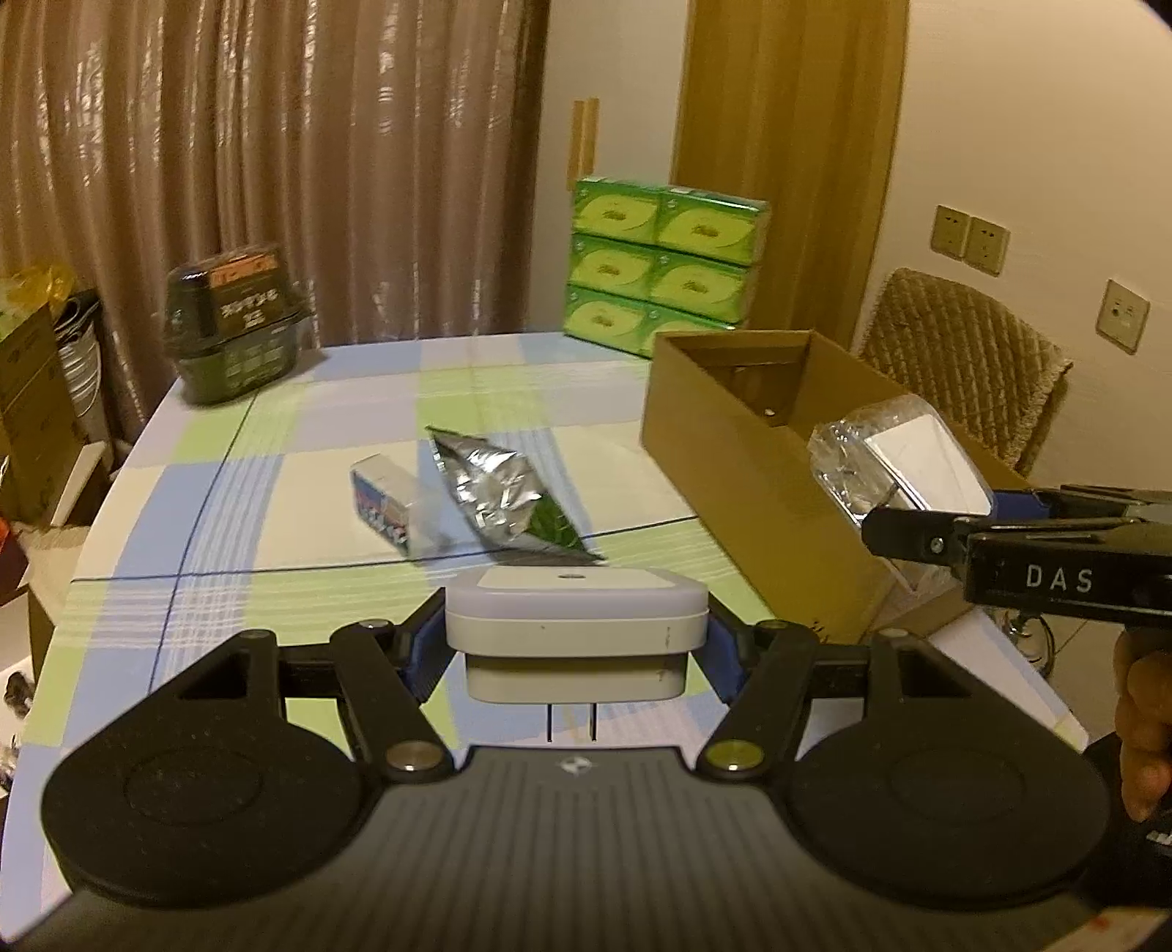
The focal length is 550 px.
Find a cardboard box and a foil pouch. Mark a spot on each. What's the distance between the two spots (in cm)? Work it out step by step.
Cardboard box: pixel (734, 404), depth ≈ 40.1 cm
Foil pouch: pixel (498, 491), depth ≈ 43.7 cm
Gap across the image ≈ 19.4 cm
Depth gap = 43.7 - 40.1 = 3.6 cm
Straight-line distance = sqrt(gap across the image^2 + depth gap^2) = sqrt(19.4^2 + 3.6^2) = 19.7 cm
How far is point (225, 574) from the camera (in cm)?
36.9
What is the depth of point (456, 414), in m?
0.604
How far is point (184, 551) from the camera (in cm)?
37.9
